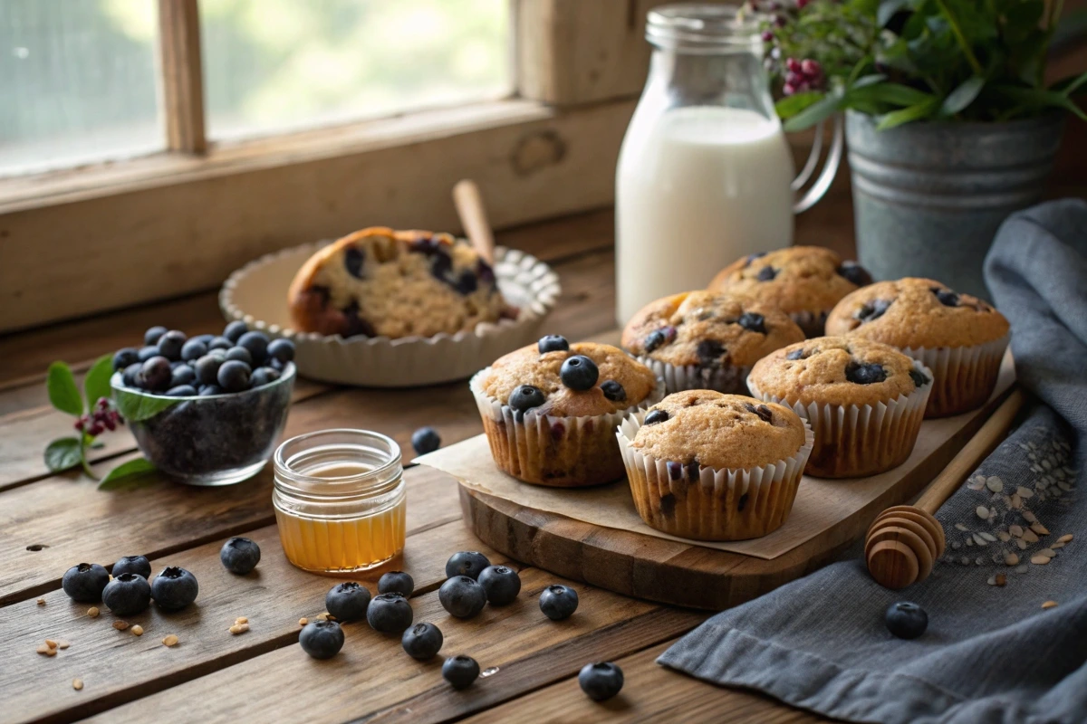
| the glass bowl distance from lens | 86.5 centimetres. |
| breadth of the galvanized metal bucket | 11.8 centimetres. |
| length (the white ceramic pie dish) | 16.3 centimetres. |
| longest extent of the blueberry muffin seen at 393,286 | 11.0 centimetres. |
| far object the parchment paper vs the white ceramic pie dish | The white ceramic pie dish. |
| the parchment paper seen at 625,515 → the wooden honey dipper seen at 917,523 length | 12.6 centimetres. |
